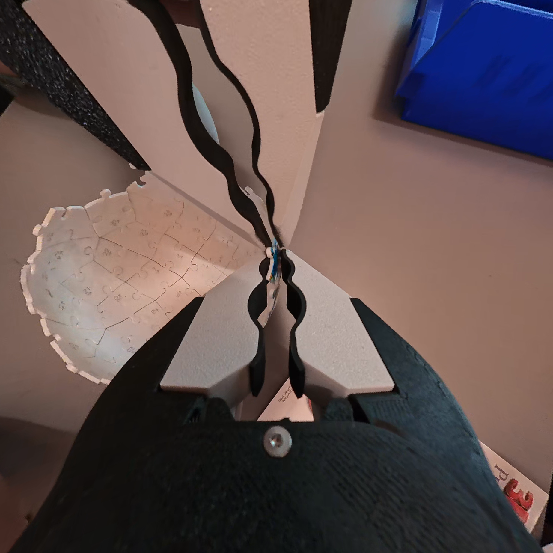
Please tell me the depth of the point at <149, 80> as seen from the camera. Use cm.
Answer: Its depth is about 6.5 cm.
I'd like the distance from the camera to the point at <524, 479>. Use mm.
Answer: It's about 189 mm away.
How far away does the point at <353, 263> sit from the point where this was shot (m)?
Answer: Roughly 0.219 m.
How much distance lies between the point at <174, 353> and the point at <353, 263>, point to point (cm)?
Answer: Straight line: 18.1 cm.
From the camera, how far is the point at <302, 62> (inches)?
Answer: 2.5 in or so.
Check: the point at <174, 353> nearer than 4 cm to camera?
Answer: No.
